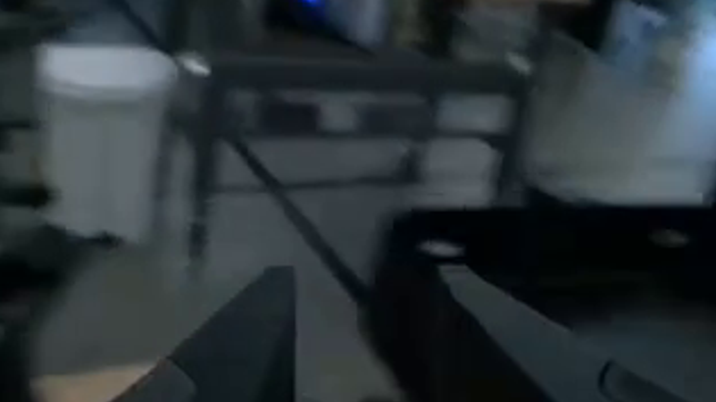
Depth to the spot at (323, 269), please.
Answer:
98.4 inches
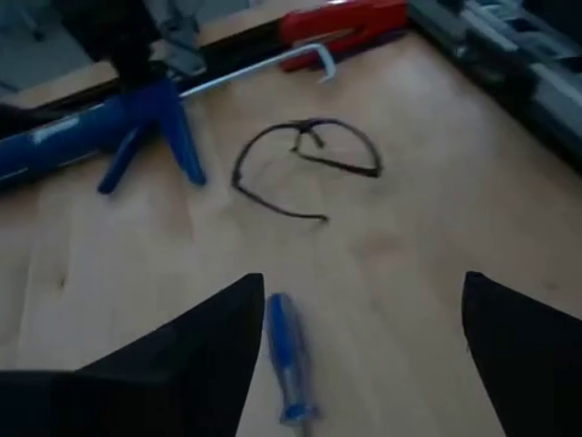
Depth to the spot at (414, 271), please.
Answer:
12.2 inches
